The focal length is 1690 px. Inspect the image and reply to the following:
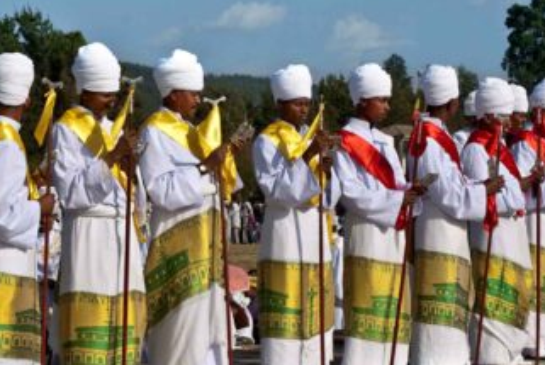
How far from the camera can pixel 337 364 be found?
1185 cm

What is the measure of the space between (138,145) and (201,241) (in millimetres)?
932

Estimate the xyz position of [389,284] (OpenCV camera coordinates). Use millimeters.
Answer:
(760, 663, 11076)

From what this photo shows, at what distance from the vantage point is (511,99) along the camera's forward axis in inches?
482

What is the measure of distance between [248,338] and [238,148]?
5.64m

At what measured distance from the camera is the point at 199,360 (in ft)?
32.0

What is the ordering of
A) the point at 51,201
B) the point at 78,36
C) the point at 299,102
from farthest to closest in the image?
the point at 78,36 > the point at 299,102 > the point at 51,201

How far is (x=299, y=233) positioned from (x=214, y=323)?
2.89 ft

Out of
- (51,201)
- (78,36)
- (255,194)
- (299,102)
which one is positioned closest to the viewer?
(51,201)

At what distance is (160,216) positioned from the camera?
9.87m

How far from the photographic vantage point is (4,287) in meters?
8.90

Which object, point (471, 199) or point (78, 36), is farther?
point (78, 36)

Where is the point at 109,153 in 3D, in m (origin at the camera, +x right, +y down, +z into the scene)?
(-0.88, -0.16, 9.15)

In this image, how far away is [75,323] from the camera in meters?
9.36

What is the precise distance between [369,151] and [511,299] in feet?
6.22

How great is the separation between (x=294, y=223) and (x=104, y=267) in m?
1.54

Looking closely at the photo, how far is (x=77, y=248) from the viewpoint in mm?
9361

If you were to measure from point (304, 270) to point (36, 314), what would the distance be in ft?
6.68

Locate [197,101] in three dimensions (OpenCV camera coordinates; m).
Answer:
(-0.45, -0.49, 10.20)

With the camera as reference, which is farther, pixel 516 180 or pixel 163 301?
pixel 516 180

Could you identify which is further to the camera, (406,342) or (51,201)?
(406,342)

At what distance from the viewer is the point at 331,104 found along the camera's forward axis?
133 feet

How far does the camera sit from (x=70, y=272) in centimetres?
939
